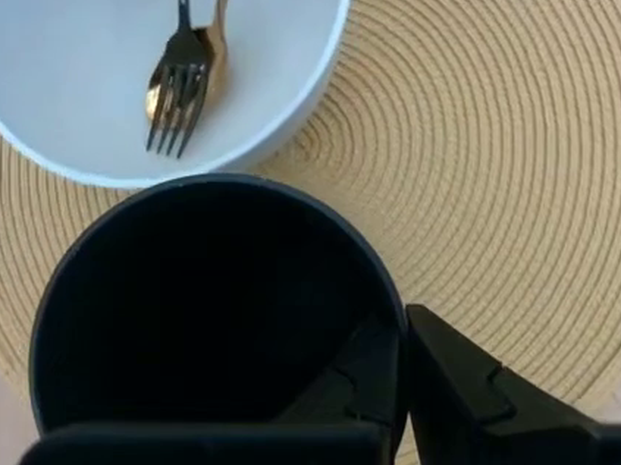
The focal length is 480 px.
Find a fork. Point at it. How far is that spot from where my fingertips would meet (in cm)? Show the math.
Where the fingertips would meet: pixel (396, 324), depth ≈ 10.9 cm
Fork: pixel (182, 69), depth ≈ 21.6 cm
Ahead = object depth − fingertip depth = 21.6 − 10.9 = 10.7 cm
Right of the fingertips ≈ -8.7 cm
Down from the fingertips ≈ -9.8 cm
Total distance = √(ahead² + right² + down²) = √(10.7² + (-8.7)² + (-9.8)²) = 16.9 cm
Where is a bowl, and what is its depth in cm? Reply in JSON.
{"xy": [59, 35], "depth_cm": 20.9}
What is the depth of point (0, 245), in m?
0.242
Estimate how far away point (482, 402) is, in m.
0.063
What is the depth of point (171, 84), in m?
0.220
